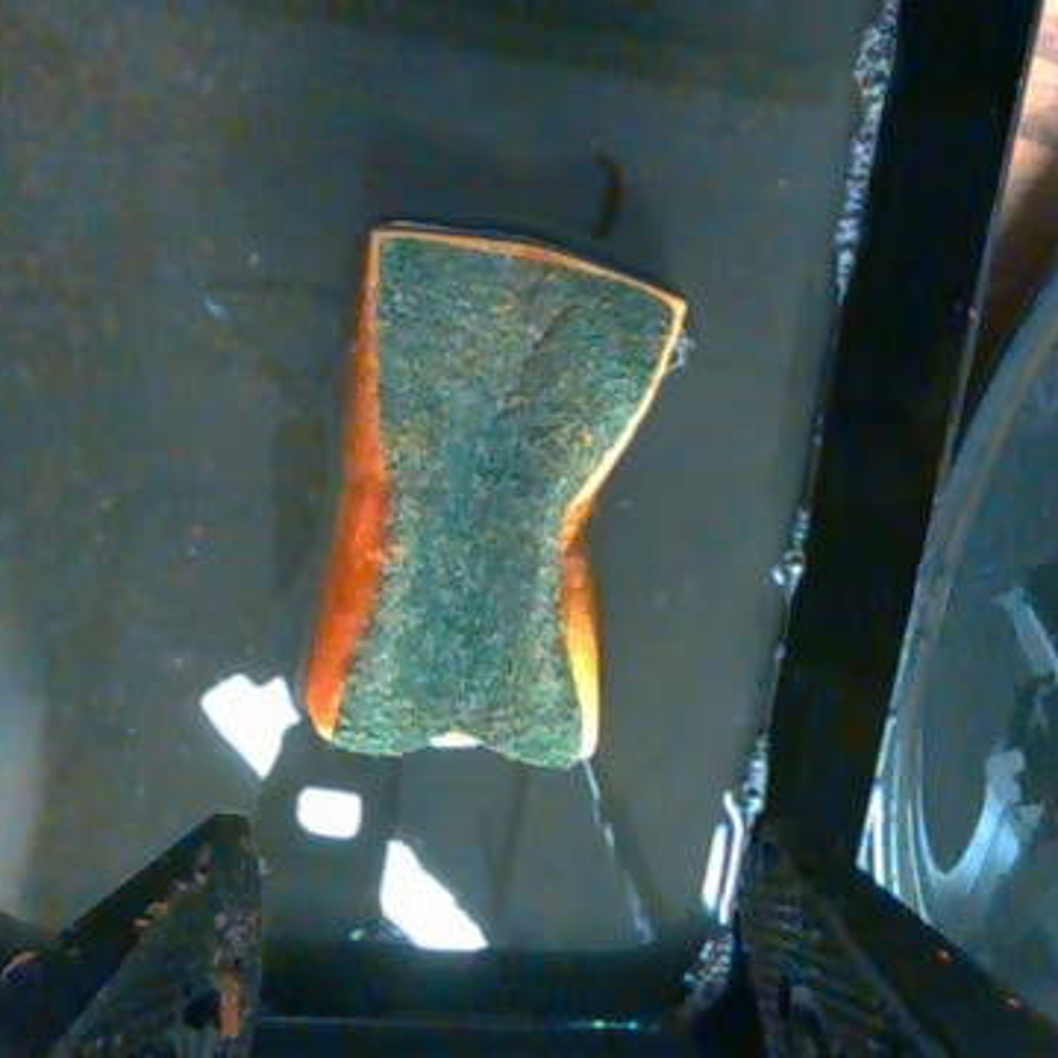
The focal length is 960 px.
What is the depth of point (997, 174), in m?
0.15
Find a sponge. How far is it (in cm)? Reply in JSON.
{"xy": [512, 342], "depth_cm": 15.7}
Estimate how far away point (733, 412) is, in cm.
19.0
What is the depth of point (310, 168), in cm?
17.2
